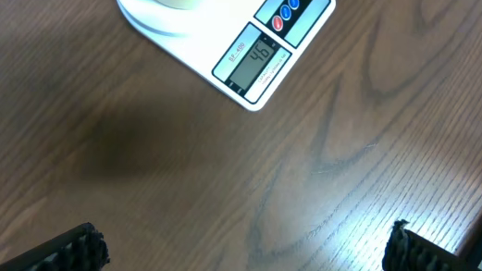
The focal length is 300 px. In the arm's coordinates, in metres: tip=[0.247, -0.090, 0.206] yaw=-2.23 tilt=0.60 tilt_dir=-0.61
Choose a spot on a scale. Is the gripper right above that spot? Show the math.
Scale: at (271, 37)
Where the gripper would land: (252, 202)
Offset right in the picture ≈ 0.018 m
Offset up in the picture ≈ 0.167 m
Picture right, in the arm's axes = (cos(yaw), sin(yaw)) = (cos(-2.23), sin(-2.23)) = (-0.612, -0.790)
Picture up, in the arm's axes = (-sin(yaw), cos(yaw)) = (0.790, -0.612)
Move = offset right · picture right + offset up · picture up = 0.018 · (-0.612, -0.790) + 0.167 · (0.790, -0.612) = (0.121, -0.116) m
Target = tip + move = (0.247, -0.090) + (0.121, -0.116) = (0.368, -0.206) m
Length of the move = √(0.121² + (-0.116)²) = 0.168 m
Lined up (within 0.02 m)? 0.168 ≥ 0.02, so no
